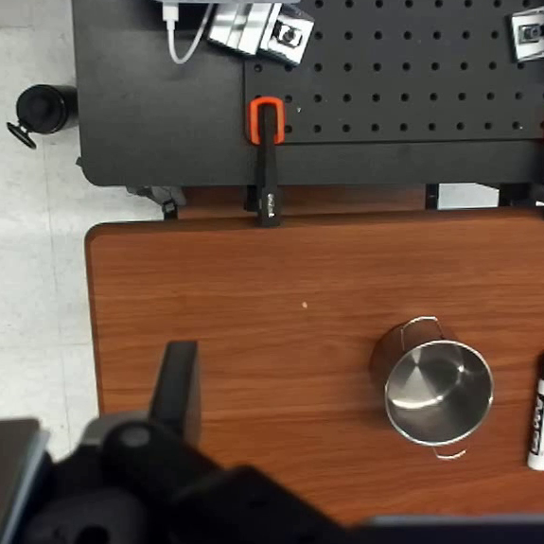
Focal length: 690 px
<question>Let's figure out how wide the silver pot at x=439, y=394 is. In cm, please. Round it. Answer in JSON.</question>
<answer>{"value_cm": 12}</answer>
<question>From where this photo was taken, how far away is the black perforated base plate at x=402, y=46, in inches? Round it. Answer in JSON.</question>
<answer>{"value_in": 24}</answer>
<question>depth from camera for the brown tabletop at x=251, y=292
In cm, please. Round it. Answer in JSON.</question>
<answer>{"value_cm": 64}</answer>
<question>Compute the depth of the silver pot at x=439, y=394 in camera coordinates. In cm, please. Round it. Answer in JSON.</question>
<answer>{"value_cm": 67}</answer>
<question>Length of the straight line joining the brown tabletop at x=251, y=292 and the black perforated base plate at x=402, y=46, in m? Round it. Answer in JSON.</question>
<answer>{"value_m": 0.25}</answer>
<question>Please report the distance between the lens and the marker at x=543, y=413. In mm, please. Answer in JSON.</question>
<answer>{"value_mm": 692}</answer>
